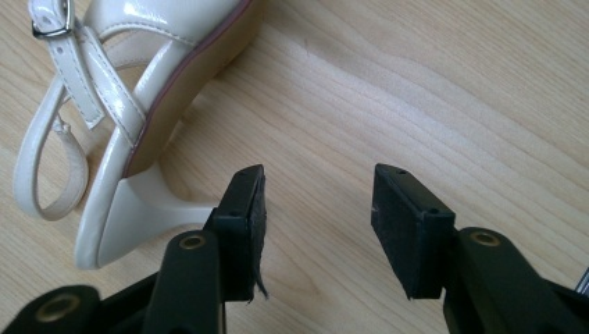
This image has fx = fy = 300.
- Let me know the depth of pixel x=427, y=287. [cm] Leave out the unit.
= 7.5
- Depth to pixel x=184, y=78, please. [cm] Leave out the unit.
= 11.0
- What margin of depth does pixel x=89, y=142 have over pixel x=422, y=272? [cm] Leave out the unit.
= 8.6
- Out of pixel x=103, y=213 and pixel x=231, y=173, which one is the farther away?
= pixel x=231, y=173
- Check: pixel x=407, y=75 nearer than 8 cm to camera?
= no
